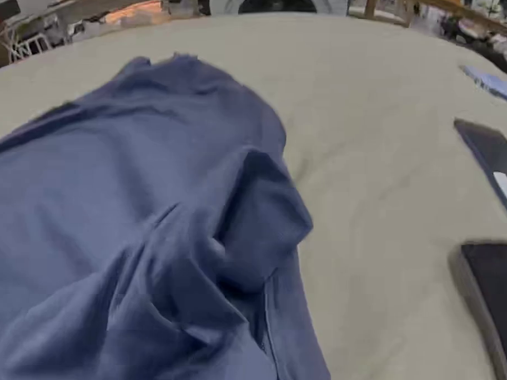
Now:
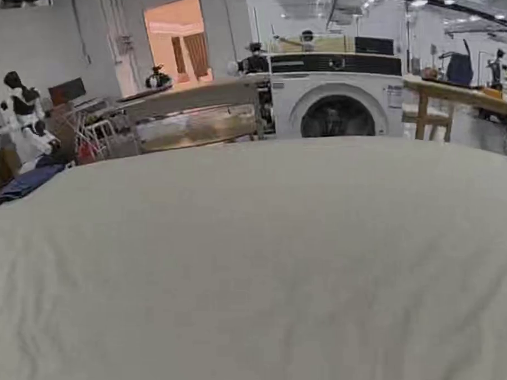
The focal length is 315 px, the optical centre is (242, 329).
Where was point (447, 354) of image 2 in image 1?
[345, 134]
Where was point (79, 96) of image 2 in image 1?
[13, 16]
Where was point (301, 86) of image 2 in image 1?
out of view
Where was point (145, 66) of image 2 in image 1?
out of view
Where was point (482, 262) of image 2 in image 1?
[398, 86]
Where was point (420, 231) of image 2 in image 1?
[332, 62]
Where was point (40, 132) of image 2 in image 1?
out of view
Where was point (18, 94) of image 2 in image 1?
out of view
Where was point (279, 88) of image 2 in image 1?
out of view
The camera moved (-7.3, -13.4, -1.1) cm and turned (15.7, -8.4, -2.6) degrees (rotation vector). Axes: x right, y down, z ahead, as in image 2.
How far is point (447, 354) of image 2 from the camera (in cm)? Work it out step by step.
Match in image 1: (345, 134)
Lens distortion: too large to triangulate
Depth ≈ 28.8 cm
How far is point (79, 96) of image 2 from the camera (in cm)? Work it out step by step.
Match in image 1: (13, 16)
Lens distortion: too large to triangulate
Depth ≈ 402.9 cm
